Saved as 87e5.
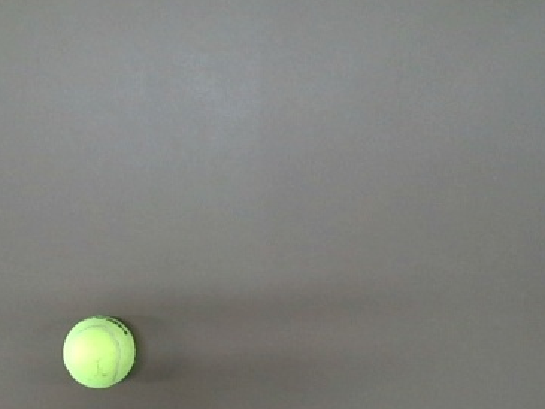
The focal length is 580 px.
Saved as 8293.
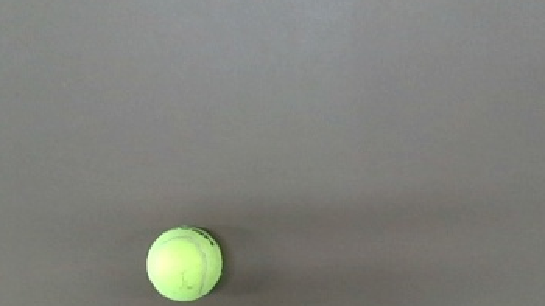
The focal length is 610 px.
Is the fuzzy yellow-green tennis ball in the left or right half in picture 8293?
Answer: Left.
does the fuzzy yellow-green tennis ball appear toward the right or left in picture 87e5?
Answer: Left.
